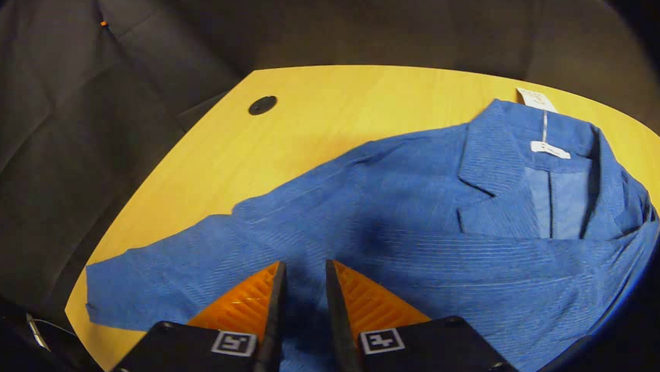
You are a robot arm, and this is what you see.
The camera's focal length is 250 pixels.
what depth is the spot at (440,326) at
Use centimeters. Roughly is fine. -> 7 centimeters.
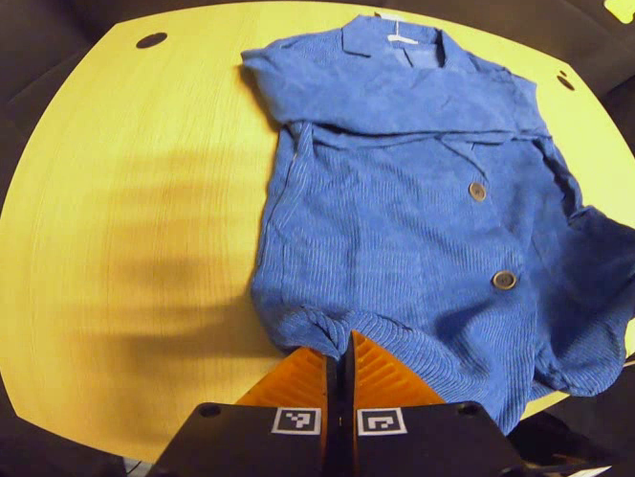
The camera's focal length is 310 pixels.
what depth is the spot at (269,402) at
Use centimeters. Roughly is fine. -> 9 centimeters.
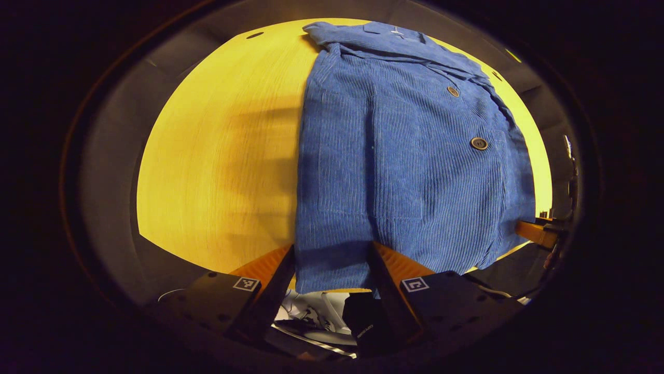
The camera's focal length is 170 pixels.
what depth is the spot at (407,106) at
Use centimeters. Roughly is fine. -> 15 centimeters.
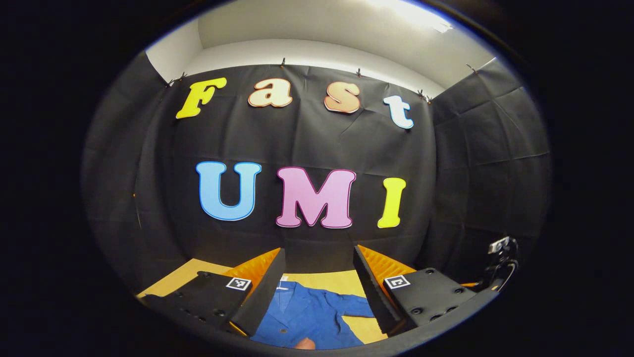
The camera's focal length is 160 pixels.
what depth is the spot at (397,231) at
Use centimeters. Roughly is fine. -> 83 centimeters.
